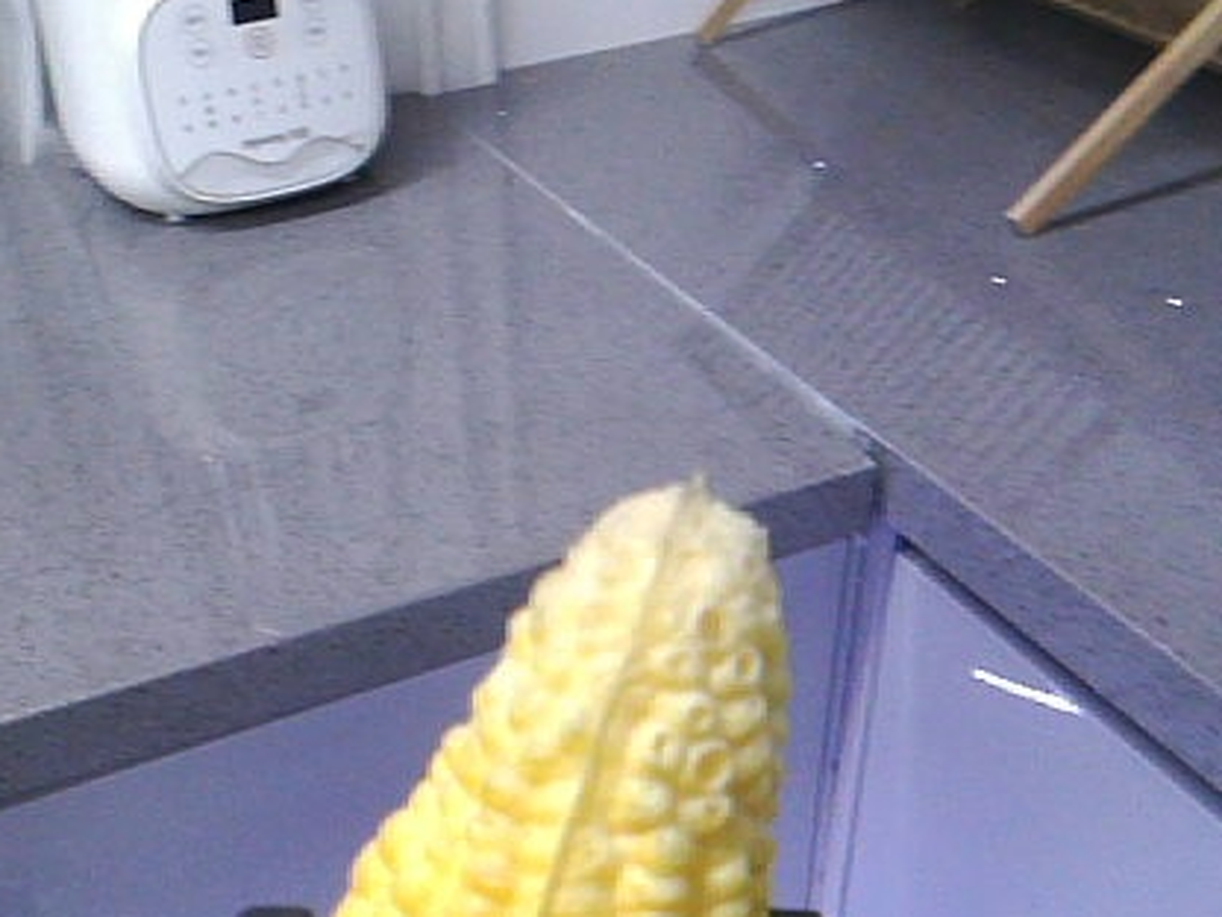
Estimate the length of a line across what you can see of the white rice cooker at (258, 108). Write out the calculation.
Physical size ≈ 21.9 cm
Opposite edges: (54, 108), (389, 108)
Apparent size = 389 − 54 = 335 px
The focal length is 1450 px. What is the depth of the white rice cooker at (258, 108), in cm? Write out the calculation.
Depth = focal length × physical size ÷ apparent size = 1450 × 21.9 ÷ 335 = 94.8 cm
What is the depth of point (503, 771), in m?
0.101
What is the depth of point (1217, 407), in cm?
70.6
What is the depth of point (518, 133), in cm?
107.6
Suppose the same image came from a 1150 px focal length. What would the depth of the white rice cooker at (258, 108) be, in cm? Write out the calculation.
Depth = focal length × physical size ÷ apparent size = 1150 × 21.9 ÷ 335 = 75.2 cm
